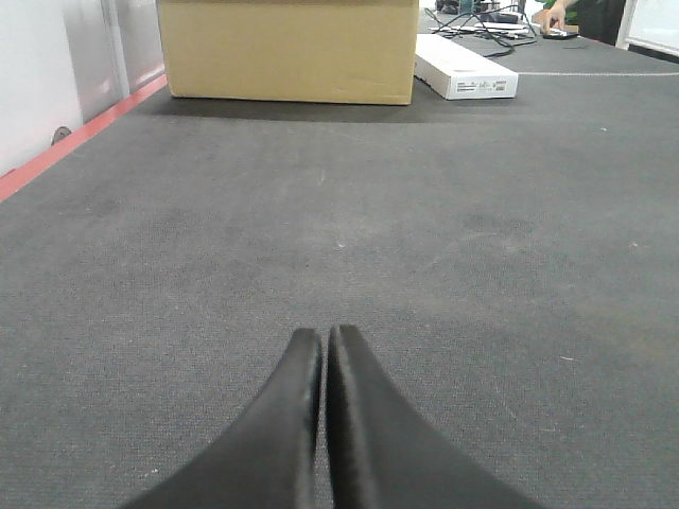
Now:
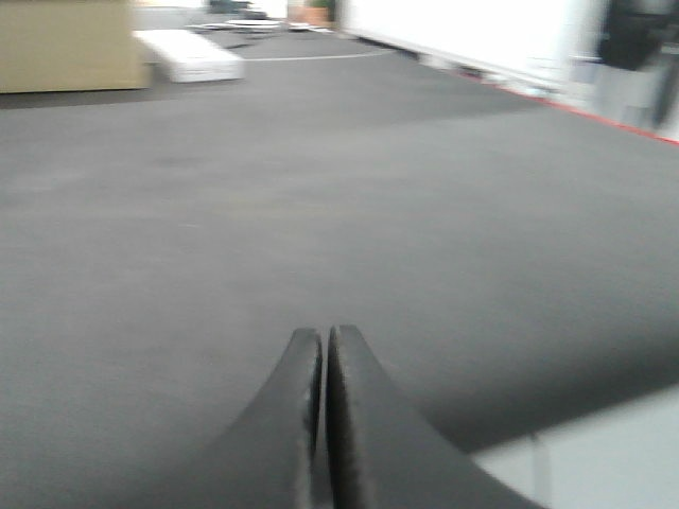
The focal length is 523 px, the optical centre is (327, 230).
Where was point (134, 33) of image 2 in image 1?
[414, 41]
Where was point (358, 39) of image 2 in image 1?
[636, 49]
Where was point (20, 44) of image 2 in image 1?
[296, 49]
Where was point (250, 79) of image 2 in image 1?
[526, 98]
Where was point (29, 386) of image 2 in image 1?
out of view
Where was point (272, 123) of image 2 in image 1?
[594, 172]
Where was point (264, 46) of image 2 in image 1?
[526, 55]
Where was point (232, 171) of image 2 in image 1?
[578, 253]
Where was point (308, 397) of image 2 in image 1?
on the gripper
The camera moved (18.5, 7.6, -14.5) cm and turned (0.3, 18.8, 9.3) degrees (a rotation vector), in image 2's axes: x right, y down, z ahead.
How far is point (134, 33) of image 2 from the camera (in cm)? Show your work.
In image 1: (414, 41)
Lens distortion: small
With the camera's turn undone = (414, 41) rotated by (-0.3, -18.8, -9.3) degrees = (210, 45)
Shift in x = 210 - 134 = 76 px
Pixels from centre = 210 - 327 = -117 px
Depth = (focal length * move right - pixels from centre * move ahead) / shift = (523 * 18.5 - (-117) * (-14.5)) / 76 = (9675.5 - 1696.5) / 76 = 7979 / 76 = 105.0 cm
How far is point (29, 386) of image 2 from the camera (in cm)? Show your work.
In image 1: out of view, so can't triangulate
Estimated depth ≈ 32.9 cm
